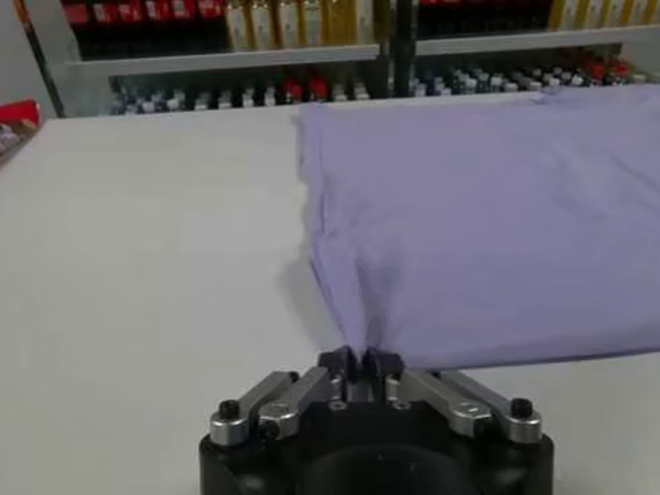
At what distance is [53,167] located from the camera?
459 mm

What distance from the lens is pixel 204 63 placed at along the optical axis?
122.1 centimetres

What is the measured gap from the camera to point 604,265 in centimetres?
30.3

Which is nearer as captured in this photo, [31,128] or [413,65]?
[31,128]

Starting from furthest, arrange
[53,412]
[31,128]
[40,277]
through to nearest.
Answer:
1. [31,128]
2. [40,277]
3. [53,412]

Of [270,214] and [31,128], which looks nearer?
[270,214]

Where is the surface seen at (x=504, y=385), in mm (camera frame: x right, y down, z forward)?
(93, 74, 233)

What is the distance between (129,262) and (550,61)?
1.698 metres

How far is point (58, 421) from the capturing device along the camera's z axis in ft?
0.702

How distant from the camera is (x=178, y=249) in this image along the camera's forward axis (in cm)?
33.0

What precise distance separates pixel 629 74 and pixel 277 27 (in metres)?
1.147

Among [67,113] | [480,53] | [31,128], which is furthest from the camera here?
[480,53]

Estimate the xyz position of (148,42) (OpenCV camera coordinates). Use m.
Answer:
(-0.498, -0.562, 1.217)

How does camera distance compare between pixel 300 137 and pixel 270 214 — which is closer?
pixel 270 214

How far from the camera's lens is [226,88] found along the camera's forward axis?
148.0cm

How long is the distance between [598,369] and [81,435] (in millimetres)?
266

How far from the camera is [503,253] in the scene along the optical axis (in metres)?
0.312

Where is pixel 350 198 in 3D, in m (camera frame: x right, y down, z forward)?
(0.017, -0.042, 0.379)

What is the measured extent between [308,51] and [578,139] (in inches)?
37.69

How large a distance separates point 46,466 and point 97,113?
4.447 ft

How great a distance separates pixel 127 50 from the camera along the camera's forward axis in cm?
121.0

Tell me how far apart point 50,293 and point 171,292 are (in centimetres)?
8.1

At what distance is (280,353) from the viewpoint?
246 mm
